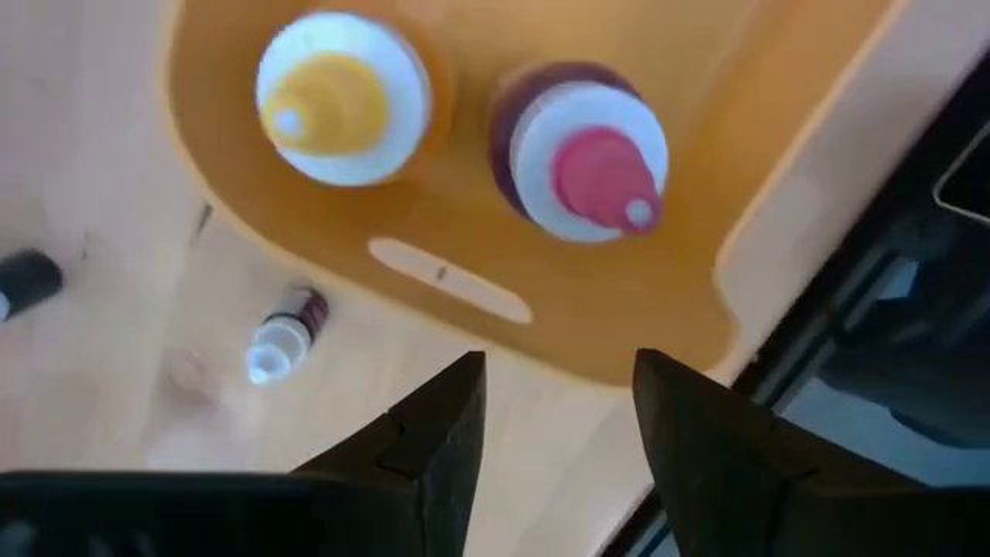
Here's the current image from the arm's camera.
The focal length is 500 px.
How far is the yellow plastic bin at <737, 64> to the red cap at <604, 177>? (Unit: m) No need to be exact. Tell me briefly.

I get 0.12 meters.

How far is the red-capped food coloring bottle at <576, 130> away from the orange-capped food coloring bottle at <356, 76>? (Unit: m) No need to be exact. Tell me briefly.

Around 0.05 meters, point to point.

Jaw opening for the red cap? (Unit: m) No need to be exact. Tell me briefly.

Somewhere near 0.02 meters.

